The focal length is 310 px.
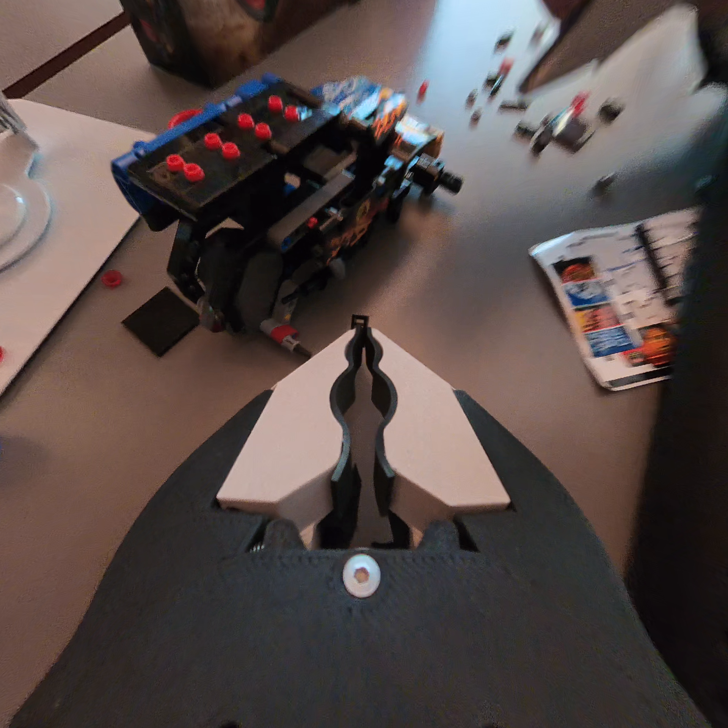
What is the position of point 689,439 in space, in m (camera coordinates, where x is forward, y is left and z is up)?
(0.151, -0.160, -0.037)

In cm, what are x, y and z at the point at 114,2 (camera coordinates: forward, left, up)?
(29.2, 23.8, 34.6)

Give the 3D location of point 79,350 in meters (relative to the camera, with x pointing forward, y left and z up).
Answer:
(0.171, 0.160, 0.008)

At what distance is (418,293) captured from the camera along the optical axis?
0.630ft

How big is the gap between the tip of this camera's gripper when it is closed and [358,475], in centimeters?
7.2

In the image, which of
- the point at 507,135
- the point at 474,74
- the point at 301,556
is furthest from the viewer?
the point at 474,74

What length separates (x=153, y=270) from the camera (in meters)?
0.19

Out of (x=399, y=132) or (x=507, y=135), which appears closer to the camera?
(x=399, y=132)

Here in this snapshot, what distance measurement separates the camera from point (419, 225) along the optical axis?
0.21m

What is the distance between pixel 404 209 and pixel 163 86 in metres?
0.23

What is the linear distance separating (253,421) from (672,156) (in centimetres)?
36.2

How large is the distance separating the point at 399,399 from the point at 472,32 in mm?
393

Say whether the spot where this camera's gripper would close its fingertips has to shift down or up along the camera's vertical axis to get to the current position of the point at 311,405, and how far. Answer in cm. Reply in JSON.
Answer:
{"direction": "down", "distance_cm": 2.8}

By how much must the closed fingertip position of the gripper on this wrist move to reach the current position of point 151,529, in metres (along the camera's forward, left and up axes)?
(-0.092, 0.041, -0.048)

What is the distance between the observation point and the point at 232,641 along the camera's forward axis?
0.04 metres

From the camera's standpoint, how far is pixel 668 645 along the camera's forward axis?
0.12m

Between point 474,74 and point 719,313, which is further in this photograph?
point 474,74

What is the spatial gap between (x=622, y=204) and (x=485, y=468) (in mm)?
260

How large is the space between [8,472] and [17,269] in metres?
0.12

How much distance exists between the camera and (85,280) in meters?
0.18

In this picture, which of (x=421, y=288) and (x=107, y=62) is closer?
(x=421, y=288)

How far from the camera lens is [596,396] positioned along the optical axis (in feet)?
0.57

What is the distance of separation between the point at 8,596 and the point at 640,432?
31.1 cm

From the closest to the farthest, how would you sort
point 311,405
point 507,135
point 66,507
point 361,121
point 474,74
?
point 311,405
point 361,121
point 66,507
point 507,135
point 474,74

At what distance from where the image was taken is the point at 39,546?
13.8 cm

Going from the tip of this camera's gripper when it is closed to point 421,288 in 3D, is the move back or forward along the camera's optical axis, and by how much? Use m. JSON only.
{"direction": "forward", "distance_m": 0.042}

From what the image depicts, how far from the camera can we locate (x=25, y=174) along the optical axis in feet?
0.67
